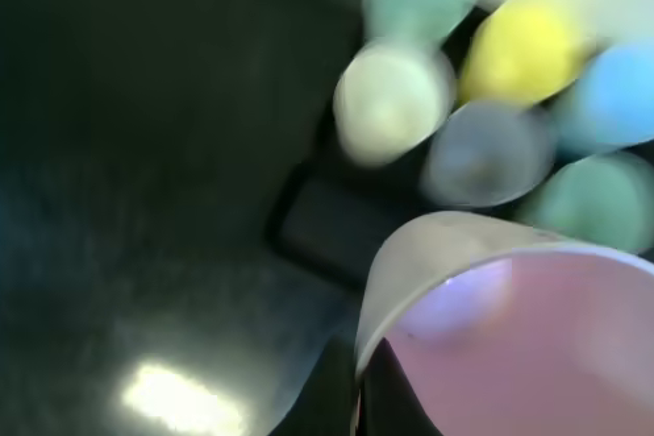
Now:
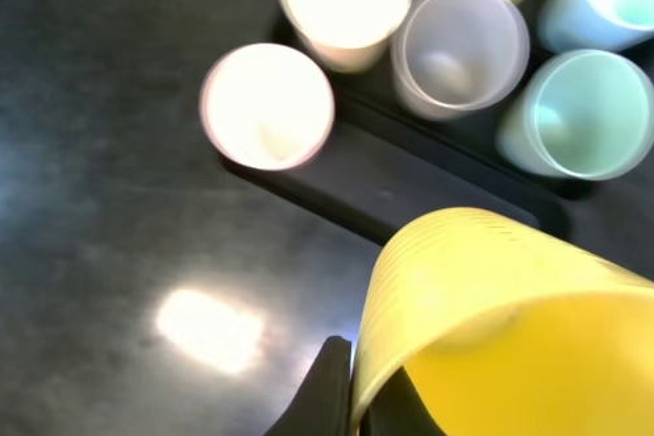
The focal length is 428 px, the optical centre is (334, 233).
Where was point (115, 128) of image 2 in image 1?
[154, 210]
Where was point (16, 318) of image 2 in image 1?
[37, 402]
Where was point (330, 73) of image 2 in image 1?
[361, 164]
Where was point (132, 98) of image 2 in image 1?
[173, 182]
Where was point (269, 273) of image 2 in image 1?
[302, 350]
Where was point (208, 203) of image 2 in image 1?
[244, 282]
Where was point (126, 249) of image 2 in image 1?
[160, 328]
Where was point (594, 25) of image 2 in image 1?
[589, 136]
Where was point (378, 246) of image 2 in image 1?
hidden
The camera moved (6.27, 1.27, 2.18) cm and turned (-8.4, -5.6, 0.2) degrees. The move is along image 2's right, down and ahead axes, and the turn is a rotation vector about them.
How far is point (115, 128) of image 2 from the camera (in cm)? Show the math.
In image 1: (154, 210)
Lens distortion: small
With the camera's turn undone = (154, 210) rotated by (8.4, 5.6, -0.2) degrees = (199, 149)
Shift in x = 199 - 115 = 84 px
Pixels from centre = 199 - 334 = -135 px
Depth = (focal length * move right - pixels from centre * move ahead) / shift = (428 * 6.27 - (-135) * 2.18) / 84 = (2683.56 - (-294.3)) / 84 = 2977.86 / 84 = 35.5 cm
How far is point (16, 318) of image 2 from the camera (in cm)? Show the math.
In image 1: (37, 402)
Lens distortion: small
With the camera's turn undone = (37, 402) rotated by (8.4, 5.6, -0.2) degrees = (107, 326)
Shift in x = 107 - 16 = 91 px
Pixels from centre = 107 - 334 = -227 px
Depth = (focal length * move right - pixels from centre * move ahead) / shift = (428 * 6.27 - (-227) * 2.18) / 91 = (2683.56 - (-494.86)) / 91 = 3178.42 / 91 = 34.9 cm
